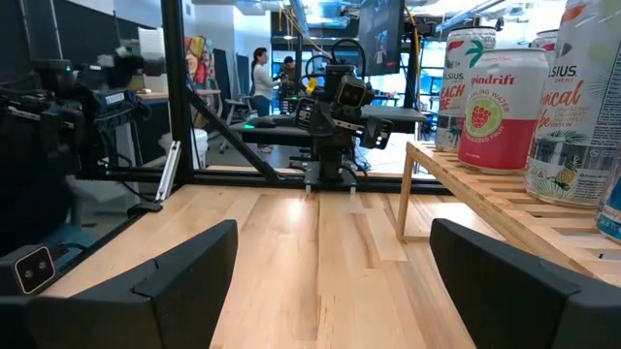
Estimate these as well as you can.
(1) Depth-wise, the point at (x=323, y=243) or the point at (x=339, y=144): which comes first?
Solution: the point at (x=323, y=243)
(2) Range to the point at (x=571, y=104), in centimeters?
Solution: 22.2 cm
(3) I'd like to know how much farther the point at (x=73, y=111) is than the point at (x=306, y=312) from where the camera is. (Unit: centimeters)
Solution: 24.9 cm
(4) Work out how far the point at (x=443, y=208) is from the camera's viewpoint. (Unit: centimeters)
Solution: 67.1 cm
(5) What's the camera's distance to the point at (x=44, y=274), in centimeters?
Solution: 37.5 cm
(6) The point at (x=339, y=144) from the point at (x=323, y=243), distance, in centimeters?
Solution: 28.9 cm
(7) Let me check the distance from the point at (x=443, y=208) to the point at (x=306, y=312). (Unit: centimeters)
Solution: 43.8 cm
